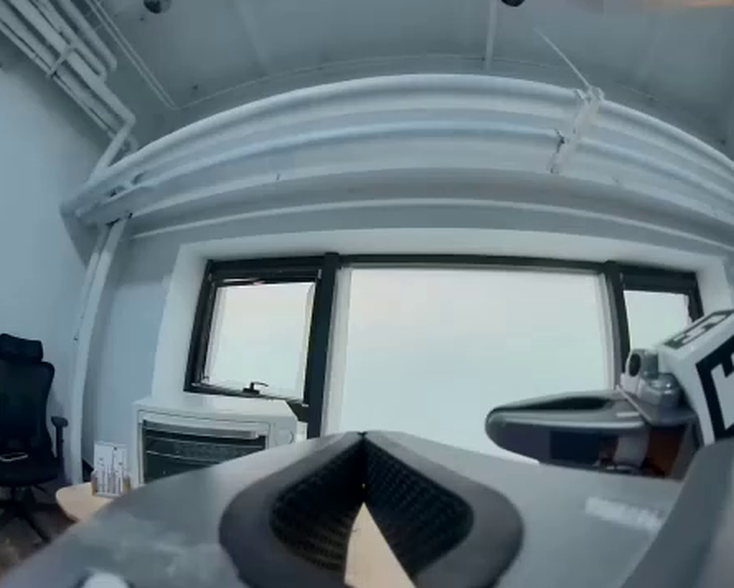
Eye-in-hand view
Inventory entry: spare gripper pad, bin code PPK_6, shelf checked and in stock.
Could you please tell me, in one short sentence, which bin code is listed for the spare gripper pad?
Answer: The bin code listed for the spare gripper pad is PPK_6.
Looking at this photo, is the oven at 218,440 farther from the camera than point 183,379? (yes/no)
Answer: no
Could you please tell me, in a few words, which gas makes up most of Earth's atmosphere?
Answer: Nitrogen
distance from point 183,379 to the oven at 218,440? Roughly is fine. Answer in a sentence.
Answer: The straight-line distance between point 183,379 and the oven at 218,440 is 4 feet.
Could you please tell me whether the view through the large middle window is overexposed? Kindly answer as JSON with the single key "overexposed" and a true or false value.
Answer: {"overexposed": true}
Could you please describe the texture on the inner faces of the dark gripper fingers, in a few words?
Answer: A fine, grid-like texture
how far away is point 431,408 from the camera in this shot
Roughly is fine. Answer in a sentence.
Answer: The camera sees point 431,408 at a depth of 4 feet.
Please report the distance between the lens and point 461,372. Roughly is fine. Answer in a sentence.
Answer: The photo places point 461,372 at a depth of 4 feet.
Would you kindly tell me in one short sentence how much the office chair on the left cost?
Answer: I'm afraid the photo can't show what the chair cost.
